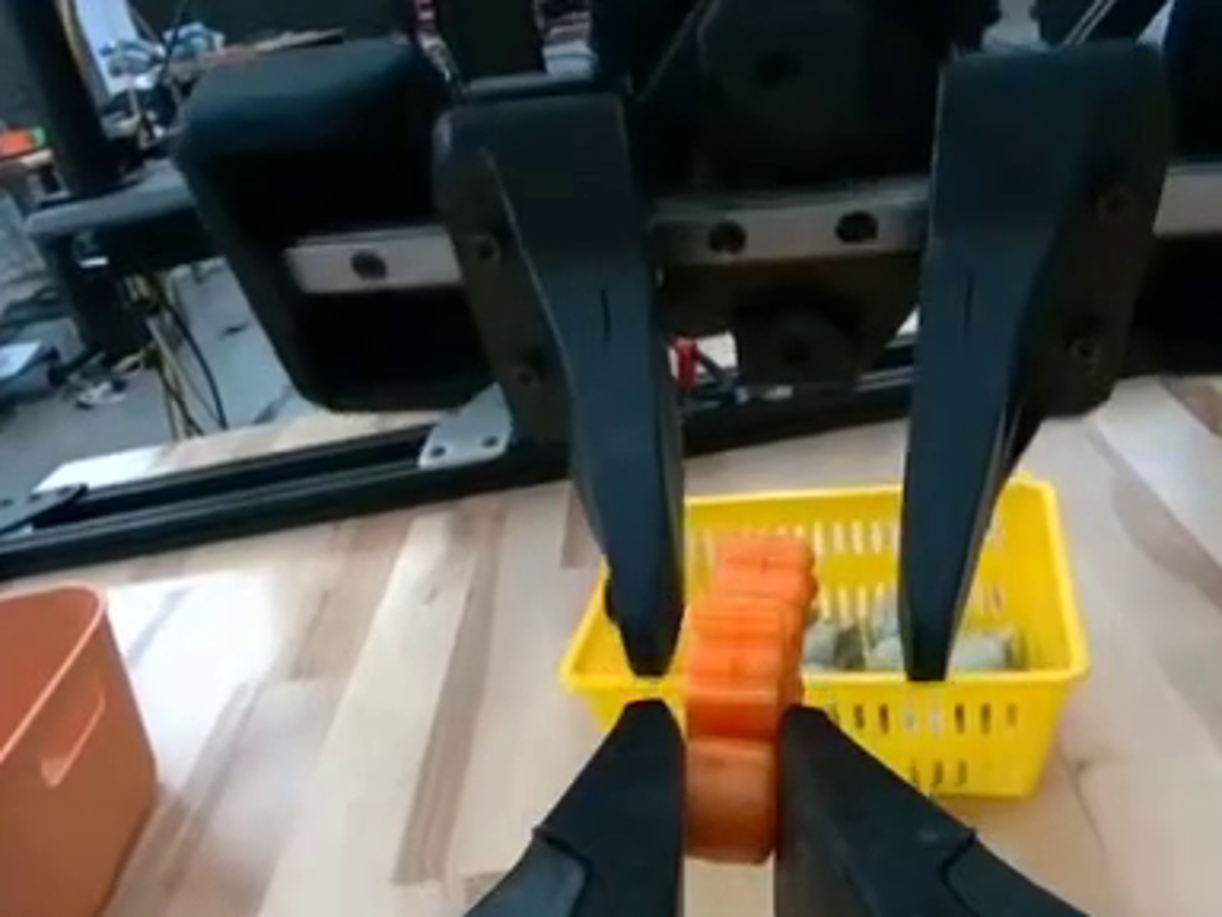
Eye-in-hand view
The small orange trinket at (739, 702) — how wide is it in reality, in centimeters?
1.2 centimeters
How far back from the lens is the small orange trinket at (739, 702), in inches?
4.0 inches
